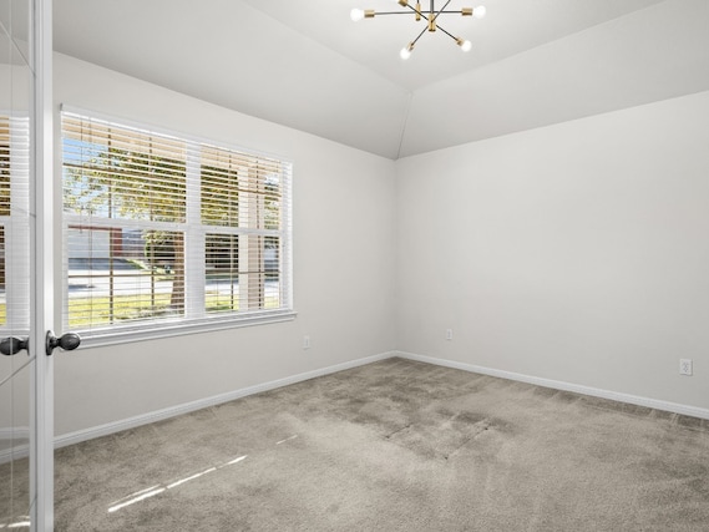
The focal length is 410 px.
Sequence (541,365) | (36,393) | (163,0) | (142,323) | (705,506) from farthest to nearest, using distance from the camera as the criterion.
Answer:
(541,365) > (142,323) > (163,0) > (705,506) > (36,393)

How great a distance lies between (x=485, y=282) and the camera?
14.3ft

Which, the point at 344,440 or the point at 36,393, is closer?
the point at 36,393

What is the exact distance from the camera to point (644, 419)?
10.1 feet

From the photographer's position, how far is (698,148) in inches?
122

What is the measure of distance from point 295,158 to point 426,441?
285 cm

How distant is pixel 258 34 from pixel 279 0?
0.34 metres

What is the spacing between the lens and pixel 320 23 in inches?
117

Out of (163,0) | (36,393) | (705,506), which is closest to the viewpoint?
(36,393)

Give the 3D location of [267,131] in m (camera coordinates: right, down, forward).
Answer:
(-0.81, -1.26, 3.87)

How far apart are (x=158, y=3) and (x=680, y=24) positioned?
344 cm

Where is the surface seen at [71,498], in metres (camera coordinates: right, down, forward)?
(-1.43, 1.18, 2.13)

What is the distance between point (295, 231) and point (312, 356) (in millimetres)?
1308

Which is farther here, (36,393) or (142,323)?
(142,323)

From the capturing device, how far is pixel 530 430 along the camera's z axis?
2903 millimetres

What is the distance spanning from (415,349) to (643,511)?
3136 mm

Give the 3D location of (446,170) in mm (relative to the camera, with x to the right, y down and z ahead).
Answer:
(1063, -1102, 4678)

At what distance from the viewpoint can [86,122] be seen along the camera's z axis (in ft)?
9.28

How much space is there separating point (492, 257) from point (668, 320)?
161 centimetres

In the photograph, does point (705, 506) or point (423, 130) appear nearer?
point (705, 506)

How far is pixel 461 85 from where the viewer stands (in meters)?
3.81

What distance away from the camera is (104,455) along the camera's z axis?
2.59 m

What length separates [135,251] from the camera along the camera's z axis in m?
3.07
